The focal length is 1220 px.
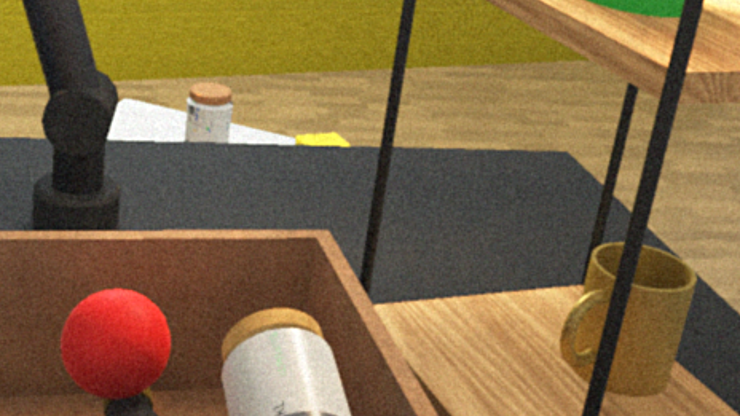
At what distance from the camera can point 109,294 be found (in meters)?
0.703

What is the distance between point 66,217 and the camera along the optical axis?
100.5cm

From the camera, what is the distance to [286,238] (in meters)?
0.806

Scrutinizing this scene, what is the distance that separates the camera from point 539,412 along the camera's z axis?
0.852m

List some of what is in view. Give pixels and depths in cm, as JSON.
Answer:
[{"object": "jar", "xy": [294, 415], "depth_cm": 60.1}]

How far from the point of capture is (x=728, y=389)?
95.2 cm

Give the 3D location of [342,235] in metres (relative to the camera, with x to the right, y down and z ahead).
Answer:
(-0.026, 0.024, 1.099)

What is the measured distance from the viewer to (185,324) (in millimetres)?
812

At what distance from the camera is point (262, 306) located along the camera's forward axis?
2.702ft

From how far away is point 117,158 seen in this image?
1182mm
